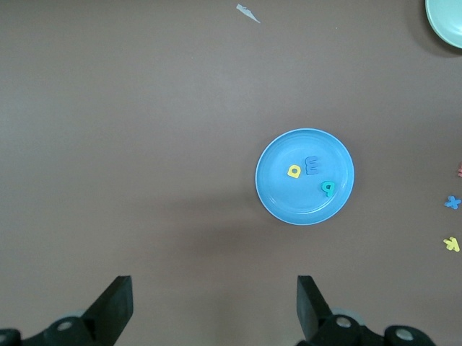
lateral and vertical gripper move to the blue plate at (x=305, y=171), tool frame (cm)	15.8 right and 3.6 up
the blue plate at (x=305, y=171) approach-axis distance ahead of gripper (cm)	41.3
